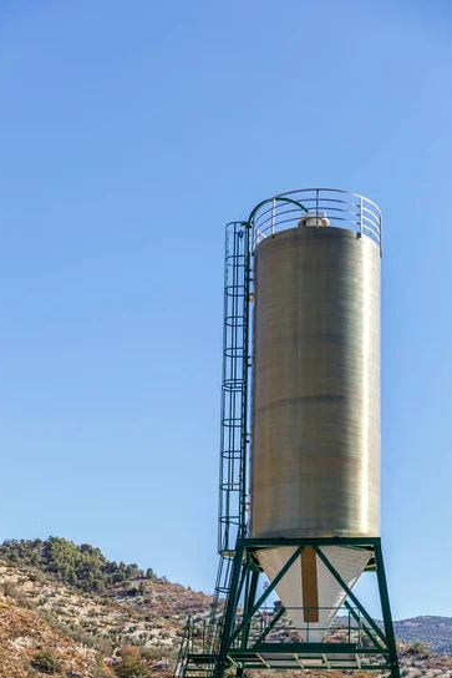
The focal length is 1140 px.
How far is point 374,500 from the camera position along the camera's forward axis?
2413 cm

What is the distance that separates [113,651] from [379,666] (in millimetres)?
26919

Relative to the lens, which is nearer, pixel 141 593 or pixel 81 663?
pixel 81 663

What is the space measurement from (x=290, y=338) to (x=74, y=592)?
36.7m

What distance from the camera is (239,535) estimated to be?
1001 inches

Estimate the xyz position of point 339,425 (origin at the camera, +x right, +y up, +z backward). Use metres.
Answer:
(2.37, -1.81, -23.75)

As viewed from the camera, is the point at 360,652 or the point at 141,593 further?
the point at 141,593

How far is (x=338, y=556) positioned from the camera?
23468 mm

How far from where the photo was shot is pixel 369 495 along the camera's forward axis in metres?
23.9

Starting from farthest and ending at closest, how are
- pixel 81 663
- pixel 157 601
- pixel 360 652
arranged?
1. pixel 157 601
2. pixel 81 663
3. pixel 360 652

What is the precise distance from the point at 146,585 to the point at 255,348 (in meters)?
48.5

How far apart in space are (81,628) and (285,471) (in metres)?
27.6

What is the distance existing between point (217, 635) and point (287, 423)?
5796 mm

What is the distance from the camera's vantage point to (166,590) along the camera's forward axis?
233 ft

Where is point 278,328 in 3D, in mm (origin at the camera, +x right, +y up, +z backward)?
(1131, 229, -24609)

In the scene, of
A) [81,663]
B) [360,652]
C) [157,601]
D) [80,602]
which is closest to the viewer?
[360,652]

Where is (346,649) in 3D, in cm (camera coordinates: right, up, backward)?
(244, -629, -2295)

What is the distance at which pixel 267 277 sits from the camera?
25264 millimetres

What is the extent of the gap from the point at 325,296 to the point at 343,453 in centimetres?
340

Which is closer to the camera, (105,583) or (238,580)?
(238,580)

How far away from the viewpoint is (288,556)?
23644 mm

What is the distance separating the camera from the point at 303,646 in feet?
75.3

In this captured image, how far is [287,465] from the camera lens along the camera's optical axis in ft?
77.7
